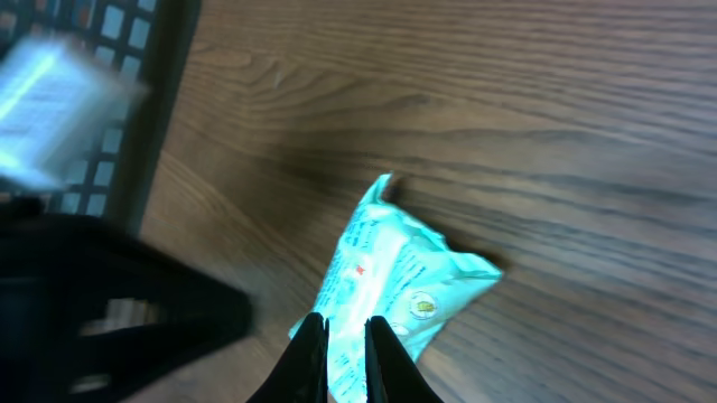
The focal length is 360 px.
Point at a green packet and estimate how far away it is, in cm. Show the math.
Position in the image: (399, 278)
Opposite edges: (332, 260), (427, 343)
Size in pixels = √((427 - 332)² + (343 - 260)²) = 126 px
Physical size ≈ 6.1 cm
Depth = focal length × physical size / size in pixels = 360 × 6.1 / 126 = 17.4 cm
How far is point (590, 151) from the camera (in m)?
0.148
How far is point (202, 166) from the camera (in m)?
0.349
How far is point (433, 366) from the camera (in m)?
0.181
